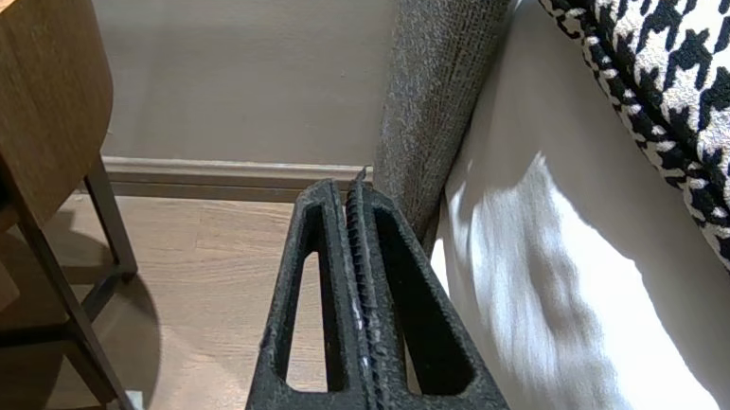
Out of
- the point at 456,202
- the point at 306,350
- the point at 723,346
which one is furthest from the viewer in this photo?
the point at 306,350

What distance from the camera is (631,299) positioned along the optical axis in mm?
273

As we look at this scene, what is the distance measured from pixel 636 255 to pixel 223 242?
0.737 m

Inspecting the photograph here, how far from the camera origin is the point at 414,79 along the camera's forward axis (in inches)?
17.07

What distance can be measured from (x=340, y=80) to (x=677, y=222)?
1.731ft

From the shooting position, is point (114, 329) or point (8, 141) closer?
point (8, 141)

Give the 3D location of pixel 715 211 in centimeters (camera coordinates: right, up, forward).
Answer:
(11.8, -0.2, 22.6)

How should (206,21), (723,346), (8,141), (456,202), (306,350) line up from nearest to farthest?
(723,346) < (8,141) < (456,202) < (206,21) < (306,350)

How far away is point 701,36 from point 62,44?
1.122ft

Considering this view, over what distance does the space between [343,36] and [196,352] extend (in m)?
0.457

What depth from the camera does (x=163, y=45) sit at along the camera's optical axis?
2.285 ft

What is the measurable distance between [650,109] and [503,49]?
0.141m

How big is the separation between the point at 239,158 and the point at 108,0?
0.290 meters

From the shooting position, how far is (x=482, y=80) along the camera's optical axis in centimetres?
38.9

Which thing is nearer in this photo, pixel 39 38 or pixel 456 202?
pixel 39 38

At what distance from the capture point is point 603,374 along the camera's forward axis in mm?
277

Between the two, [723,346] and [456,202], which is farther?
[456,202]

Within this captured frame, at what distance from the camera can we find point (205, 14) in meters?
0.667

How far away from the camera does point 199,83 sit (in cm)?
73.9

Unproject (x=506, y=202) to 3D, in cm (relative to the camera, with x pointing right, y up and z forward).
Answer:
(8.0, 0.2, 37.1)

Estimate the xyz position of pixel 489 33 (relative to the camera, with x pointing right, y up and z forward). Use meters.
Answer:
(0.068, 0.097, 0.360)

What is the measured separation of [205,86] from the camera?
0.745m

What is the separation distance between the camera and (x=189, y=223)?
946 mm
